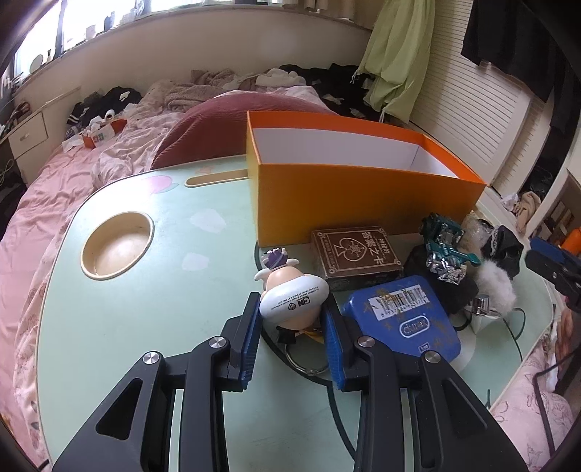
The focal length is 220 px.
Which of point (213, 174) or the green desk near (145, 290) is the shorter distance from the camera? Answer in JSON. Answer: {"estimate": "green desk near (145, 290)"}
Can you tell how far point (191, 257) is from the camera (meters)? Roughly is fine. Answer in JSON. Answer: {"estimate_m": 0.15}
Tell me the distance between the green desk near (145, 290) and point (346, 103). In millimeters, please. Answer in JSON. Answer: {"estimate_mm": 1283}
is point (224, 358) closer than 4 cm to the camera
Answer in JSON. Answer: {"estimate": false}
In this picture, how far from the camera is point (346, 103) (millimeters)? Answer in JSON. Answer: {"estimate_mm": 1034}
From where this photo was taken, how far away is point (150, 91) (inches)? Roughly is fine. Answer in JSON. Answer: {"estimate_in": 30}
